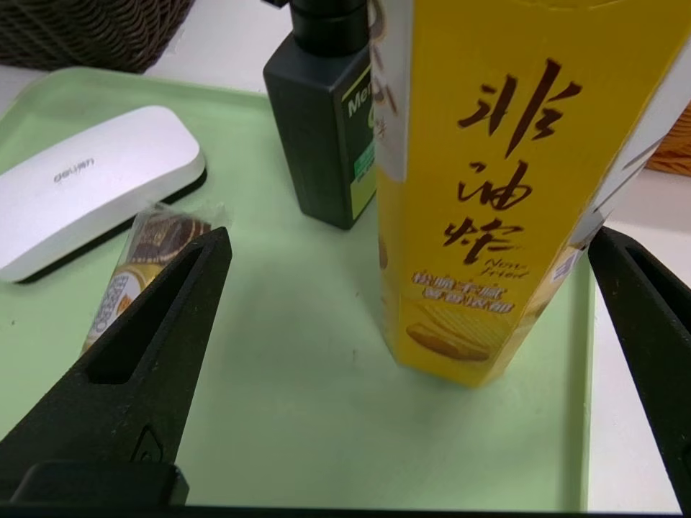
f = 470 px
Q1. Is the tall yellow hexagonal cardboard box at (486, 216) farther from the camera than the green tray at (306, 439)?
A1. No

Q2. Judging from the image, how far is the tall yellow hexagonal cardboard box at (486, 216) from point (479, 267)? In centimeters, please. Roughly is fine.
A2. Roughly 2 centimeters

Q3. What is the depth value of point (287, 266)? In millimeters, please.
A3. Roughly 262 millimeters

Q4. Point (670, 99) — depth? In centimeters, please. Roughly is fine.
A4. Roughly 7 centimeters

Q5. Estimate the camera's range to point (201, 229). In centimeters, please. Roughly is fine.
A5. Roughly 24 centimeters

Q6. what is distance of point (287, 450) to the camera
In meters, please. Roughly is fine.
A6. Roughly 0.21 meters

